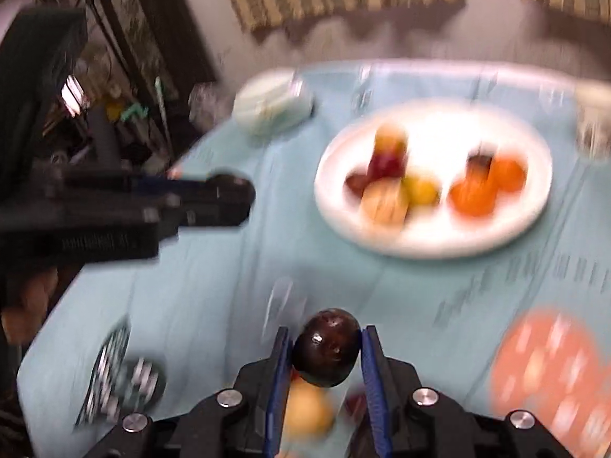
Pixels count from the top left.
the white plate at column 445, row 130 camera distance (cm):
37.4
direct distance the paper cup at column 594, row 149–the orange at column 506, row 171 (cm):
15.5
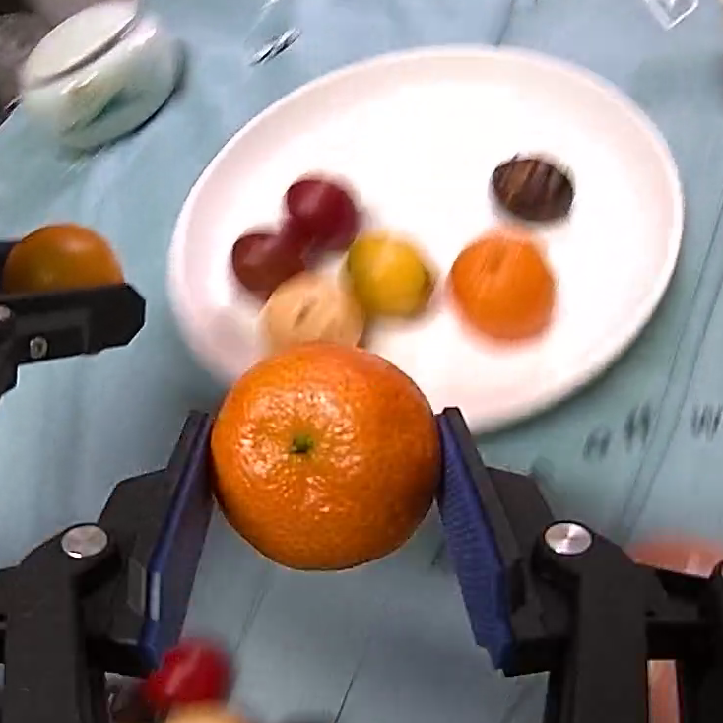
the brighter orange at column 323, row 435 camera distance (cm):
9.7
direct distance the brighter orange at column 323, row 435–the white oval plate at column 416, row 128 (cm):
28.5
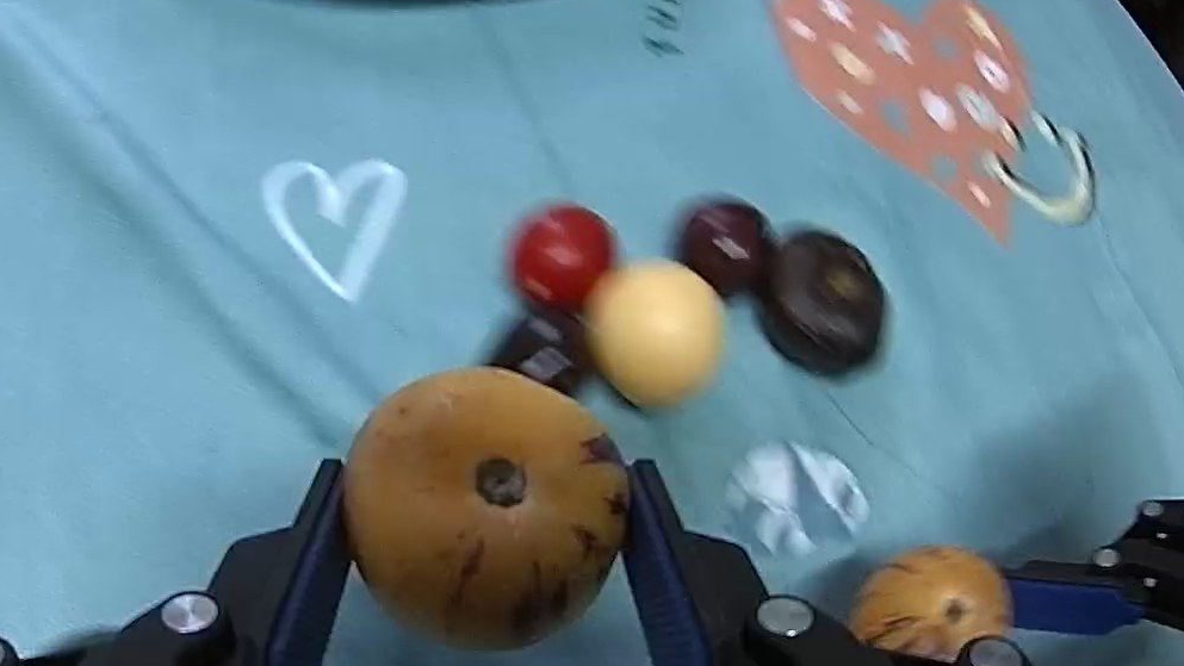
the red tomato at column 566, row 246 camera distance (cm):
19.9
